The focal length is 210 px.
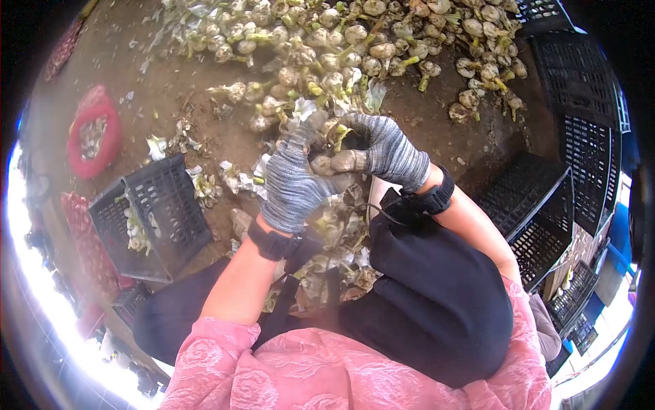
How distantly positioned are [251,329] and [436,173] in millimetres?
328

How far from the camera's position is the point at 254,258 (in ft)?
0.822

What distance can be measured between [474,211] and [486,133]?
0.387m

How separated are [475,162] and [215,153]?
707mm

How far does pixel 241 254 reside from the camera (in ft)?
0.843

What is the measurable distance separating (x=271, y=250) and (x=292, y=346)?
138 mm

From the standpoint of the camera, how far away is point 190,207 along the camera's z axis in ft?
1.672

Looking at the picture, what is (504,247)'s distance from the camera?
0.213m

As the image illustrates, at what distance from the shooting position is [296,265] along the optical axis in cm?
57.5

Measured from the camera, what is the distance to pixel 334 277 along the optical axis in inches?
24.55

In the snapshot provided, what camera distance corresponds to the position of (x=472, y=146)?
44.5cm

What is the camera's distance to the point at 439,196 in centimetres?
22.4

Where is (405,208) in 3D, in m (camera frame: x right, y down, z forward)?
(0.106, -0.011, 0.268)

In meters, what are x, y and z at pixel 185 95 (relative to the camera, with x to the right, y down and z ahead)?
(-0.385, -0.328, 0.407)

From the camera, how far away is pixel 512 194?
0.384 metres

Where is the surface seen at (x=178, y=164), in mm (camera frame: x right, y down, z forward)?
(-408, -144, 464)

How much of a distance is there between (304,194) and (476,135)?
511mm
